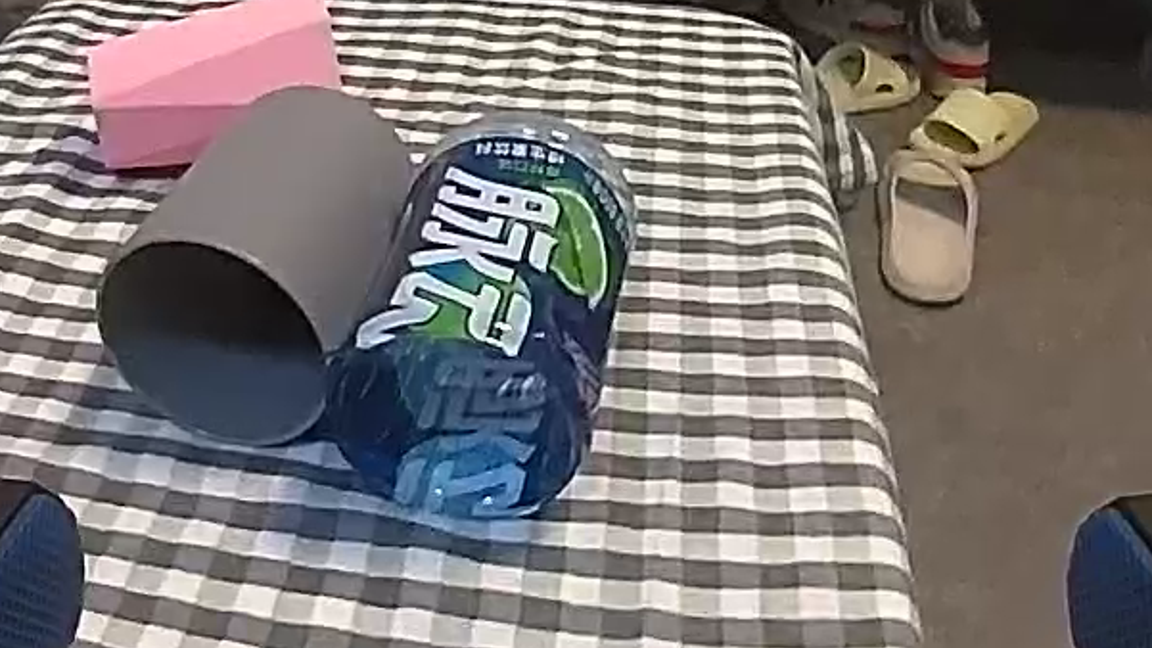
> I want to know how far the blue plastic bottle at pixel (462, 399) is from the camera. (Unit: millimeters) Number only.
281
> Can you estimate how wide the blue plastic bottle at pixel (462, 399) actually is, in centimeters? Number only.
5.9
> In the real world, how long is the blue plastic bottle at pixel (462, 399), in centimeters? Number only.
11.6
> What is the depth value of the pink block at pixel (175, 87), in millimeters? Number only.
424
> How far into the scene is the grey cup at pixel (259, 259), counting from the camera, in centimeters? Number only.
29.4
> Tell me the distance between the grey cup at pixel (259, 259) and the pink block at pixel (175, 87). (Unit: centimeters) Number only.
15.6
